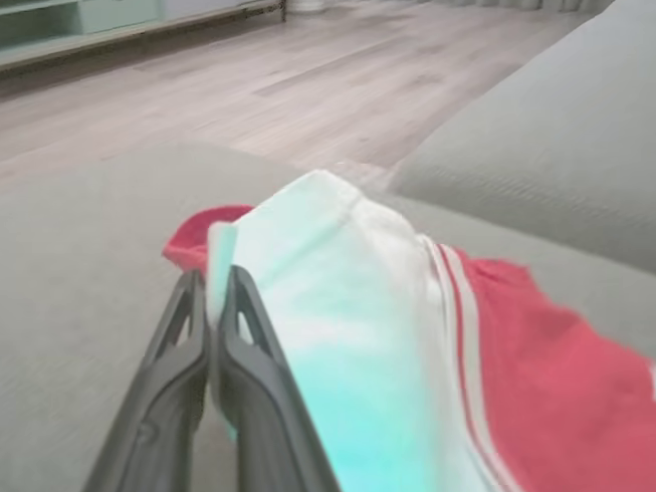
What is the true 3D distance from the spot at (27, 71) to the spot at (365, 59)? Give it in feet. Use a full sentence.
The segment joining the spot at (27, 71) and the spot at (365, 59) has a length of 5.2 ft.
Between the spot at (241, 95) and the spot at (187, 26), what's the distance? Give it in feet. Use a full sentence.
The actual distance between the spot at (241, 95) and the spot at (187, 26) is close to 4.5 ft.
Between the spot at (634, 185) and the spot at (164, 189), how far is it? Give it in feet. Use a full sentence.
The actual distance between the spot at (164, 189) and the spot at (634, 185) is close to 1.3 ft.
